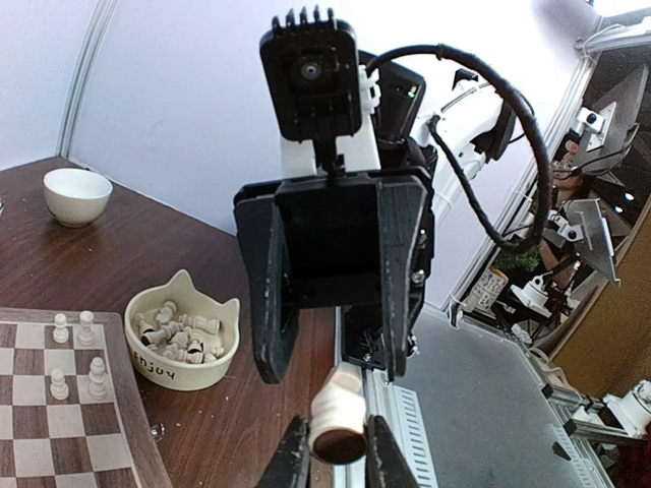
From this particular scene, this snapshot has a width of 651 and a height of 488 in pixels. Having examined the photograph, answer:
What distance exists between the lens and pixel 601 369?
1891mm

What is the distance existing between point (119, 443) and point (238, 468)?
0.107 metres

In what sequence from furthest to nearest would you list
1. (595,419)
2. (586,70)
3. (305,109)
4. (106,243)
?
(595,419) > (586,70) > (106,243) > (305,109)

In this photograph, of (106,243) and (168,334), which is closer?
(168,334)

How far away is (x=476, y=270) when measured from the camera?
737 mm

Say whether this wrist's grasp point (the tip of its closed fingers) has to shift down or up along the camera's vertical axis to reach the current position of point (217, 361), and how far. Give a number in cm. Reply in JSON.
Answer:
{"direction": "down", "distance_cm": 5.2}

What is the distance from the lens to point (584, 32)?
52.2cm

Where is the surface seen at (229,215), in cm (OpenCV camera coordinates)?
(-22.5, -8.3, 70.3)

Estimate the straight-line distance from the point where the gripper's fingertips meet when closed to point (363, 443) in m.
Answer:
0.014

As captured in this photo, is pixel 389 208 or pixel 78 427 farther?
pixel 78 427

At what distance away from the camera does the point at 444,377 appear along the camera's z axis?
529 millimetres

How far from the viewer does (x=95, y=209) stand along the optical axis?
0.423m

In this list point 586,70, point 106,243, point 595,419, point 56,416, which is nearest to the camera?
point 56,416

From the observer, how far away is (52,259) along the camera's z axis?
13.67 inches

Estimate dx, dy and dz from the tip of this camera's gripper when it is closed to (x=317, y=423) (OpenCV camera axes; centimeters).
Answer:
(-0.6, -0.8, -0.9)

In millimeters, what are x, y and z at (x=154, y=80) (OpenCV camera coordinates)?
(-386, -370, 599)

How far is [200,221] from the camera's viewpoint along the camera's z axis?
0.646 metres

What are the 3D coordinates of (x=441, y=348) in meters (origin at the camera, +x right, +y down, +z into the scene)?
(0.205, 0.180, 0.619)

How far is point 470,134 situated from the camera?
13.95 inches

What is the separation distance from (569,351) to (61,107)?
11.018ft

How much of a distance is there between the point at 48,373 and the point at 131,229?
34.4 cm

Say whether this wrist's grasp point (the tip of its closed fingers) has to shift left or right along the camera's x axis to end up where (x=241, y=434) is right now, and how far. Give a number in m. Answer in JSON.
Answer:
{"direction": "left", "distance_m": 0.091}

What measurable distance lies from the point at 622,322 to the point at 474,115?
2.610 meters

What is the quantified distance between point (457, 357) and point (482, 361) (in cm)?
7.8

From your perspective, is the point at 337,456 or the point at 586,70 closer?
the point at 337,456

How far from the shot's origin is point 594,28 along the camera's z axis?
51.4 centimetres

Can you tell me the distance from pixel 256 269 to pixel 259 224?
0.95 inches
